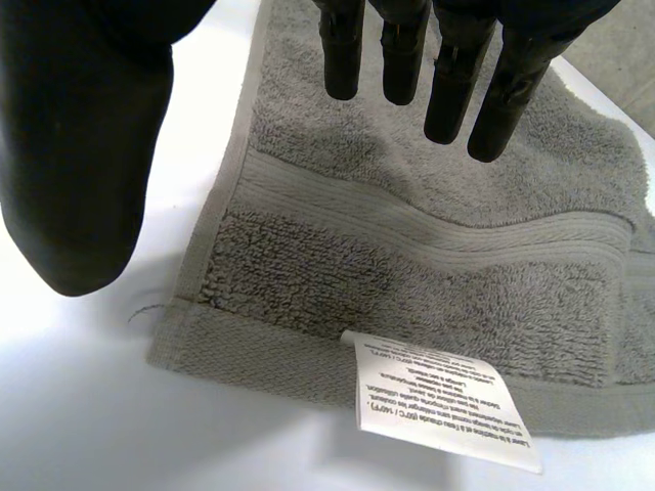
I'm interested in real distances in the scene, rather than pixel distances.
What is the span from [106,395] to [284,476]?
3.03 inches

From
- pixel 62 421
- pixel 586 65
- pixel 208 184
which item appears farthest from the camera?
pixel 586 65

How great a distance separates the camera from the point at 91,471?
5.69 inches

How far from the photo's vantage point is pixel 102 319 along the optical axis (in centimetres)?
16.9

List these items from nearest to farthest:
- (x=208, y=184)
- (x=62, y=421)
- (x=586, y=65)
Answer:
(x=62, y=421), (x=208, y=184), (x=586, y=65)

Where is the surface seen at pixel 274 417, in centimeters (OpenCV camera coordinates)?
(-2.1, 7.4, 17.0)

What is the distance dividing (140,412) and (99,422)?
0.01 meters

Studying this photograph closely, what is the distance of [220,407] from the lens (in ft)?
0.54

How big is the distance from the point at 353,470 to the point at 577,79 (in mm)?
625

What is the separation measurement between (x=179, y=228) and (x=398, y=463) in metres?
0.15

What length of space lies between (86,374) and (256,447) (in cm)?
7.3

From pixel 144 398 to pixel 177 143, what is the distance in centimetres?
13.3

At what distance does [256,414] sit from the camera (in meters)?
0.17

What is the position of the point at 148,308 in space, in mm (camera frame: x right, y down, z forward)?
(-77, 29, 176)

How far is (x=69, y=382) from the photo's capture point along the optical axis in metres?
0.16

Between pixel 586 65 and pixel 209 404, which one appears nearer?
pixel 209 404

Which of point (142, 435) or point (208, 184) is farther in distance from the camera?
point (208, 184)

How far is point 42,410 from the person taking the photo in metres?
0.15

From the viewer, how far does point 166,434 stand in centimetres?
15.6

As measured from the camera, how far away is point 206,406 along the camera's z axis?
0.16 m

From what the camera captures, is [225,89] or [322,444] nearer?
[322,444]

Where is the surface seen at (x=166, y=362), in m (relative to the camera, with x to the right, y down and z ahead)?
(-0.065, 0.050, 0.167)

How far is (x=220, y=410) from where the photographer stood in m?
0.17
